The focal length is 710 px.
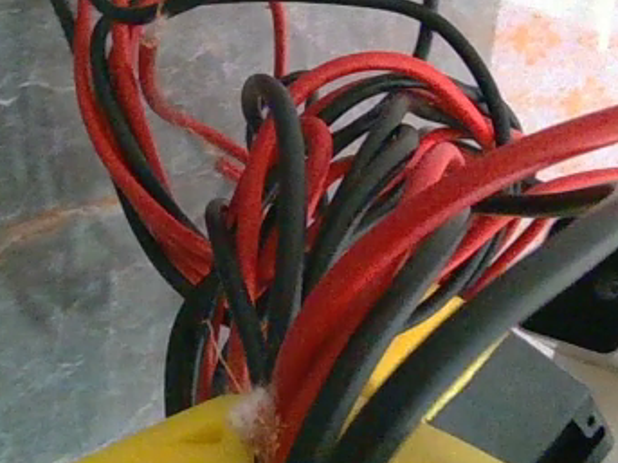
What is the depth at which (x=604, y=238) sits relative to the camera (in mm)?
62

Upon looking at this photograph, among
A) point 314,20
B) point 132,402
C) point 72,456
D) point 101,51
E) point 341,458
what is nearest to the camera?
point 341,458

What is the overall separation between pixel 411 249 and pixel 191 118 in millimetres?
146

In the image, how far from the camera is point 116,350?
19.1cm

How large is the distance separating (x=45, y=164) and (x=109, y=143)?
18 mm

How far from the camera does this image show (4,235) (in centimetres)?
14.6

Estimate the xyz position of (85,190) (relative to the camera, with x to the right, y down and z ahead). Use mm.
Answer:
(-54, -10, 168)

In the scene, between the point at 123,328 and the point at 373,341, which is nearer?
the point at 373,341

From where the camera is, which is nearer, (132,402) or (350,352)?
(350,352)

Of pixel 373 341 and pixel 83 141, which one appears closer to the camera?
pixel 373 341

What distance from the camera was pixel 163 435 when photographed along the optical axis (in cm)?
7.9

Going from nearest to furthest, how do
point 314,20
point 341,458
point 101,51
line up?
point 341,458 → point 101,51 → point 314,20

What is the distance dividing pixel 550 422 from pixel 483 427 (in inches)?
0.77

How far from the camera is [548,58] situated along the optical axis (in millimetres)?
749

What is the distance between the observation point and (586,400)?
17.0 cm

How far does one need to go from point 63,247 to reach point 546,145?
124 mm

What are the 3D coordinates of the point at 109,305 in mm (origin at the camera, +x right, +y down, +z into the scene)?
(-52, 19, 185)

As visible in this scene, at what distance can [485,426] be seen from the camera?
15.4cm

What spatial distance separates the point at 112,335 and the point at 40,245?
0.131 feet

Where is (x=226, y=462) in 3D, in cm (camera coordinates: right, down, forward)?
(-0.8, 2.3, 7.4)

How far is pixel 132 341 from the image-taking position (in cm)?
19.7

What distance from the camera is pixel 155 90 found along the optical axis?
7.23 inches

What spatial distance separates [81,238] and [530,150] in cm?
12.6
